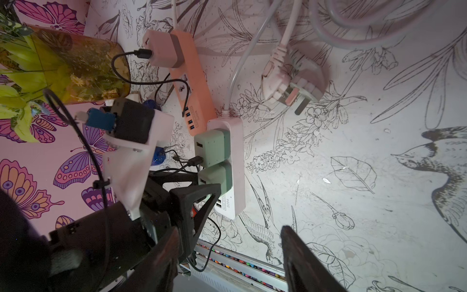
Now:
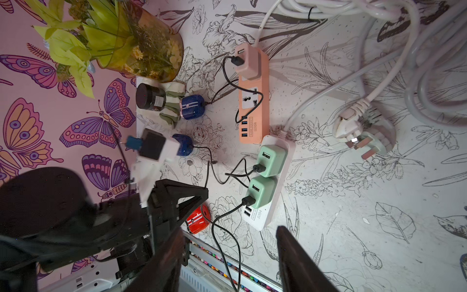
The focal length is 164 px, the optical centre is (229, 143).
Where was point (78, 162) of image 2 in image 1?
[78, 198]
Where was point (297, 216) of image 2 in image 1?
[265, 194]
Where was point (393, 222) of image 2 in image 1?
[353, 174]
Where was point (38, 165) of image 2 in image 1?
[42, 213]
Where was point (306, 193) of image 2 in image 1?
[265, 167]
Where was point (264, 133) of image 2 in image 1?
[206, 119]
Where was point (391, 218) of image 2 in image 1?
[350, 170]
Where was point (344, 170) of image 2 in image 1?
[291, 132]
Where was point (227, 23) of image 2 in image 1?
[148, 14]
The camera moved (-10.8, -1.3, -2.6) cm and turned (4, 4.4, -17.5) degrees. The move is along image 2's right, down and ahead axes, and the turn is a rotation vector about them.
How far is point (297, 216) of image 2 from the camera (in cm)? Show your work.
Match in image 1: (265, 194)
Lens distortion: small
Without the rotation = (265, 194) rotated by (-4, -4.4, 17.5) degrees = (234, 213)
Shift in x = 234 - 297 = -63 px
Pixels from centre = 234 - 229 = 5 px
Depth = (focal length * move right - pixels from centre * move ahead) / shift = (164 * (-10.8) - 5 * (-2.6)) / (-63) = (-1771.2 - (-13)) / (-63) = -1758.2 / (-63) = 27.9 cm
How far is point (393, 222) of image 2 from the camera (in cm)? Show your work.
Match in image 1: (353, 174)
Lens distortion: small
Without the rotation = (353, 174) rotated by (-4, -4.4, 17.5) degrees = (321, 217)
Shift in x = 321 - 393 = -72 px
Pixels from centre = 321 - 229 = 92 px
Depth = (focal length * move right - pixels from centre * move ahead) / shift = (164 * (-10.8) - 92 * (-2.6)) / (-72) = (-1771.2 - (-239.2)) / (-72) = -1532 / (-72) = 21.3 cm
